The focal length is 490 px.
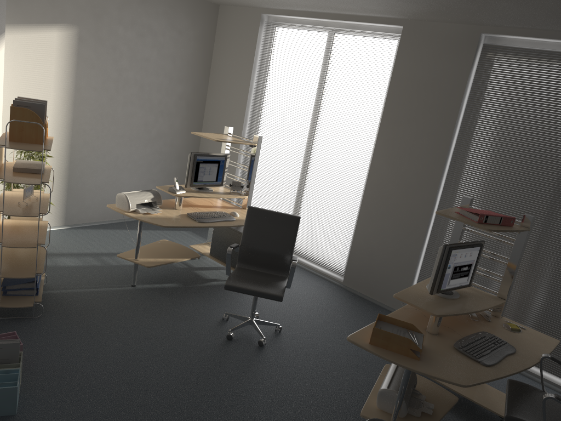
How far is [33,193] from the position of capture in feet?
13.0

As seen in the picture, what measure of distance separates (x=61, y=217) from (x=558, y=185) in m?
5.30

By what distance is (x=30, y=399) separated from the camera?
303cm

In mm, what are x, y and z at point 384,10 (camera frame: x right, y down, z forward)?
(997, -1913, 4640)

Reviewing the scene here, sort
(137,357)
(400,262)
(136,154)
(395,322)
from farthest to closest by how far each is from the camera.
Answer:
(136,154), (400,262), (137,357), (395,322)

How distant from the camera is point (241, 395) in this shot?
11.3 ft

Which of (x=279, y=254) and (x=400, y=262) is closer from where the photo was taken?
(x=279, y=254)

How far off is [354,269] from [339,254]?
12.4 inches

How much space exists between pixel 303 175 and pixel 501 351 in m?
3.34

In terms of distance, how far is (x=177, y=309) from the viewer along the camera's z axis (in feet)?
14.7

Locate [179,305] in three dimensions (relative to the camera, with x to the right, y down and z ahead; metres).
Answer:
(-0.94, 0.89, 4.56)

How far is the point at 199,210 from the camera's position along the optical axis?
16.6 feet

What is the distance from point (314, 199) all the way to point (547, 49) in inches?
112

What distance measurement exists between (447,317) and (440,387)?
0.50 metres

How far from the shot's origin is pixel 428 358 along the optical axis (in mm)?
2957

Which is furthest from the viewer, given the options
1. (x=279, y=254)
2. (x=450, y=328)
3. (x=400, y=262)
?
(x=400, y=262)

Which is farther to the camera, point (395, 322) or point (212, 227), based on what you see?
point (212, 227)

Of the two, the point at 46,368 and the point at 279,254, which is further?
the point at 279,254

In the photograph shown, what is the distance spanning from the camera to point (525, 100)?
4.37 m

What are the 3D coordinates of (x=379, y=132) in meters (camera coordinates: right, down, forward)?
(1.07, -0.84, 5.24)

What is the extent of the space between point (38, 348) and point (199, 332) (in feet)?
4.05

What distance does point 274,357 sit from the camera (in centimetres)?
401

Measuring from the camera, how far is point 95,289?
14.9 feet
